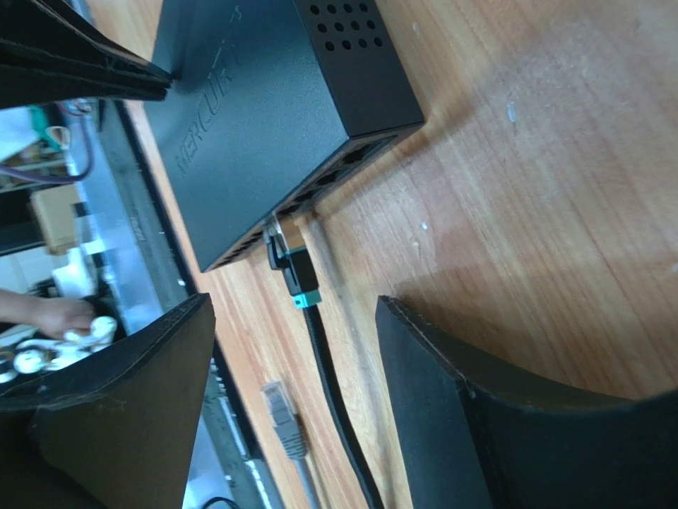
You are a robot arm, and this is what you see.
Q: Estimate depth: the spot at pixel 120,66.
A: The distance between the lens and the spot at pixel 120,66 is 16.0 cm.
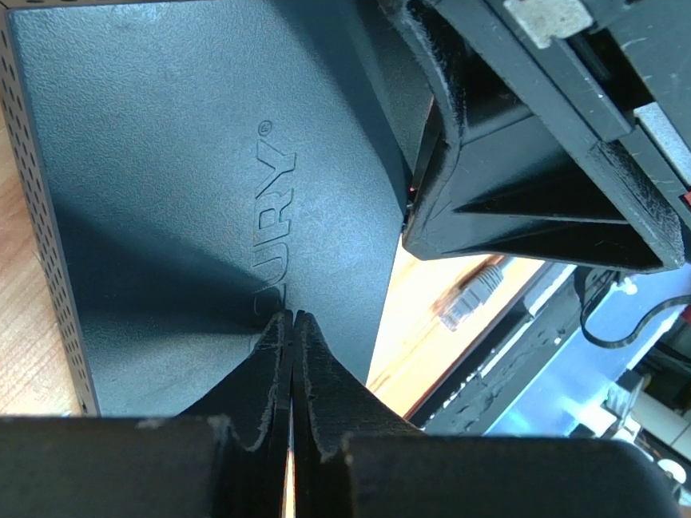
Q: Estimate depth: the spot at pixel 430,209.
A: The distance between the lens and the spot at pixel 430,209 is 15.7 cm.
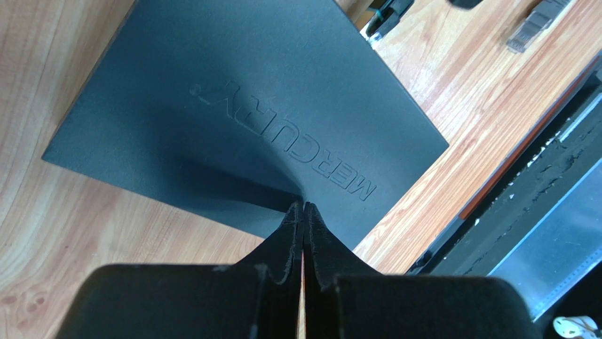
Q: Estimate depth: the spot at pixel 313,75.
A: The distance between the lens and the spot at pixel 313,75 is 11.7 cm.
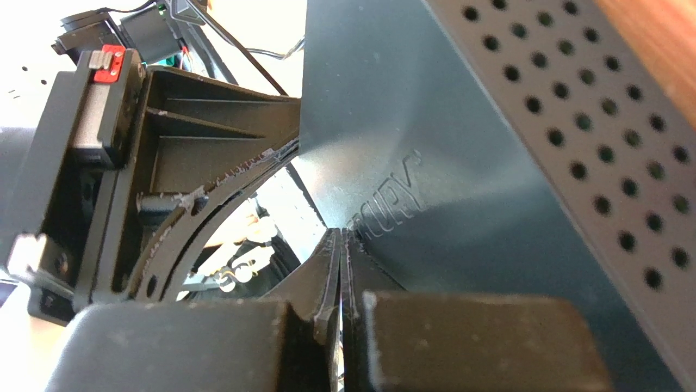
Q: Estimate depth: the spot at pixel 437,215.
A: The distance between the lens and the spot at pixel 437,215 is 10.0 cm.
